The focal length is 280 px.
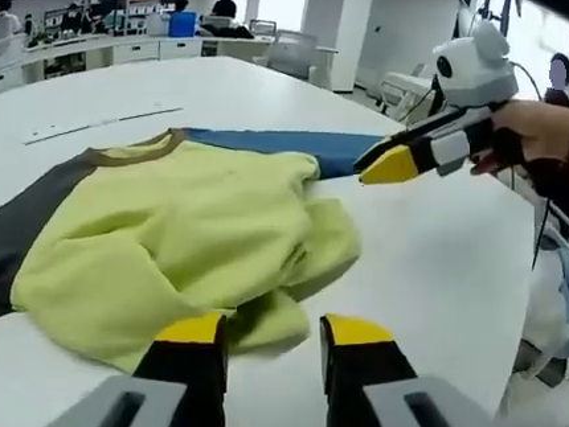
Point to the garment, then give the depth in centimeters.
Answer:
[187,246], 15.6 centimeters

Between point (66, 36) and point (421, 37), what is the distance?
21.007ft

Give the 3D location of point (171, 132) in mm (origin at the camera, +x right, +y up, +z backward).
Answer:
(-151, 108, -342)

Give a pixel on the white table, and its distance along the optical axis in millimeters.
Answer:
[430, 272], 226 millimeters

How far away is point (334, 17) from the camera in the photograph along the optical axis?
346.1 cm

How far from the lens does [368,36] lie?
14.092 feet

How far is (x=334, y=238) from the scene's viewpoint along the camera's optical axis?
0.235 m

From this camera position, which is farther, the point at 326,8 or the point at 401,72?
the point at 401,72

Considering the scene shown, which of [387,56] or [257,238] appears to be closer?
[257,238]

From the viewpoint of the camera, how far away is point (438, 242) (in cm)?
26.3

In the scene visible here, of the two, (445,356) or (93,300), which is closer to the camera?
(93,300)

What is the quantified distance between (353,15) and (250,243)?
4.677 m

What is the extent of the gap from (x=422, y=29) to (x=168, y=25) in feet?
13.270

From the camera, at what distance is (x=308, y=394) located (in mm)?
134

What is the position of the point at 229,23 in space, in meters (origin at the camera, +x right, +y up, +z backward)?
(-0.717, 2.574, -3.096)

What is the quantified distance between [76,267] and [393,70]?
5.286 metres

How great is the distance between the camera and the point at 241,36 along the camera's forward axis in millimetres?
2372

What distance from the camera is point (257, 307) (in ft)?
0.558

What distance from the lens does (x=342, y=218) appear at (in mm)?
255
